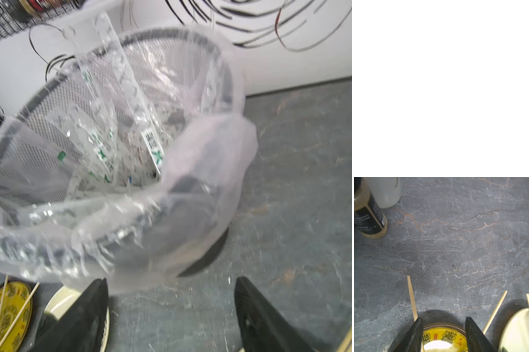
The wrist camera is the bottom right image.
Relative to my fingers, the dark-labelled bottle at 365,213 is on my left.
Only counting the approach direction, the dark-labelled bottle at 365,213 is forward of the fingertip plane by 4.2 centimeters.
